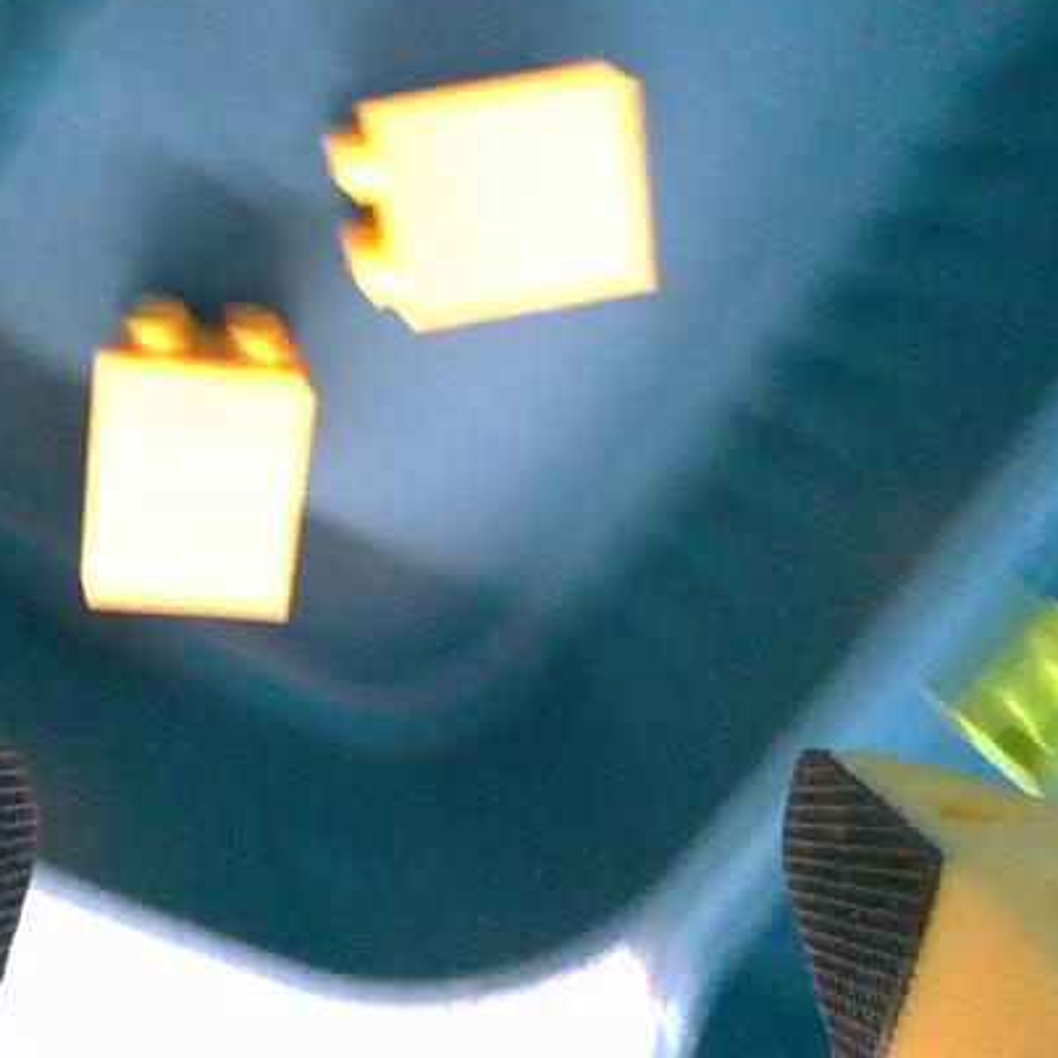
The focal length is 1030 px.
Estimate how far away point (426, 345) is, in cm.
19.1
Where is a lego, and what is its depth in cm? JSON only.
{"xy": [502, 190], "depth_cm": 15.2}
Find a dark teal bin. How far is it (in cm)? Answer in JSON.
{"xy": [928, 32], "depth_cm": 18.8}
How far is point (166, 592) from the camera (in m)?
0.16
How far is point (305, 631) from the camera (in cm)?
20.2
